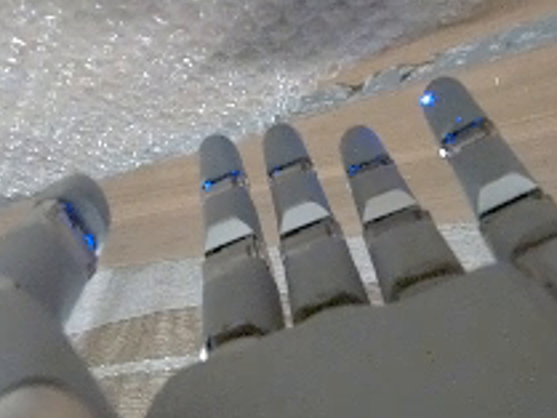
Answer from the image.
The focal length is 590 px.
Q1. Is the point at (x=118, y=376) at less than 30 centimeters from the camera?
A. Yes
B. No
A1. B.

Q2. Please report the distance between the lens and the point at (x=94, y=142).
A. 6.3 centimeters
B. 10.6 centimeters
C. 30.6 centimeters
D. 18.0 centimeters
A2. C.

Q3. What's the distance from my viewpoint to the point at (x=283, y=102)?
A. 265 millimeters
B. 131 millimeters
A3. A.

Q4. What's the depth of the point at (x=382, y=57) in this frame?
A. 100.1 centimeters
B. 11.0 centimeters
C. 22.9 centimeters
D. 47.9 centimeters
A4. C.

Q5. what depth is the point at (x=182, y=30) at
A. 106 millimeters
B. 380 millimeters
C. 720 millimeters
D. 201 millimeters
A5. D.

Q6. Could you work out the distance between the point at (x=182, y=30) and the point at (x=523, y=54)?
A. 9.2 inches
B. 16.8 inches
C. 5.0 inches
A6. C.

